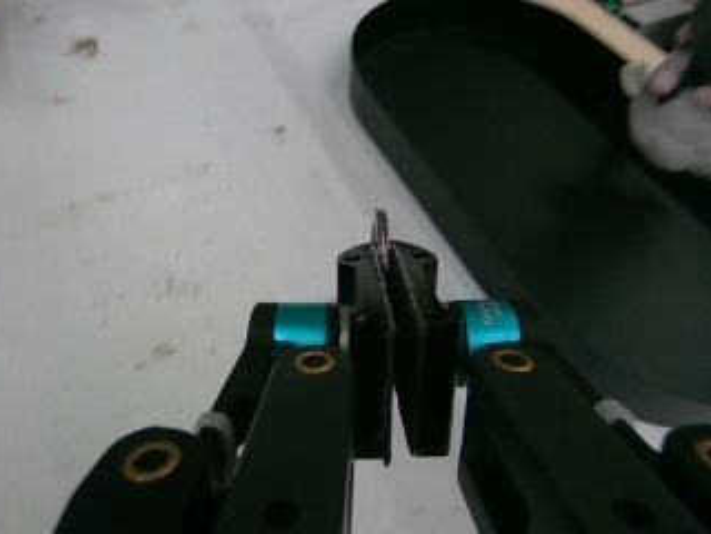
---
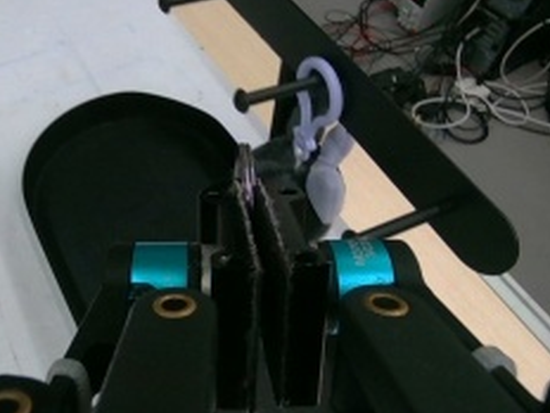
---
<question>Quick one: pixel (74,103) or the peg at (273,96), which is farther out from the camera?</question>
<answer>Pixel (74,103)</answer>
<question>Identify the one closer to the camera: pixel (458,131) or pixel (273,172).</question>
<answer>Pixel (273,172)</answer>
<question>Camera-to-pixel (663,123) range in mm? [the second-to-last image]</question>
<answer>231 millimetres</answer>
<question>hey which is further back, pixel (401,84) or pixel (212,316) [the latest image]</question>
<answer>Pixel (401,84)</answer>
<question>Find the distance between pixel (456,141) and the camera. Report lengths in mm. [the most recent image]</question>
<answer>1395 millimetres</answer>
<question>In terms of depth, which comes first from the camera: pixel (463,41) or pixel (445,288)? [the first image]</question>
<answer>Pixel (445,288)</answer>
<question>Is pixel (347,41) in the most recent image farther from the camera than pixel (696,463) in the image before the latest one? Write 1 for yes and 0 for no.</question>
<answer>1</answer>
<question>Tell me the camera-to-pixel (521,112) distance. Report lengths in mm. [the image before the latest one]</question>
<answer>301 millimetres</answer>
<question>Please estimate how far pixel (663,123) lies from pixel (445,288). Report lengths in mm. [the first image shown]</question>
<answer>128 millimetres</answer>
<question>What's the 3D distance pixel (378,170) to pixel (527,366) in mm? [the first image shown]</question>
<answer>208 millimetres</answer>
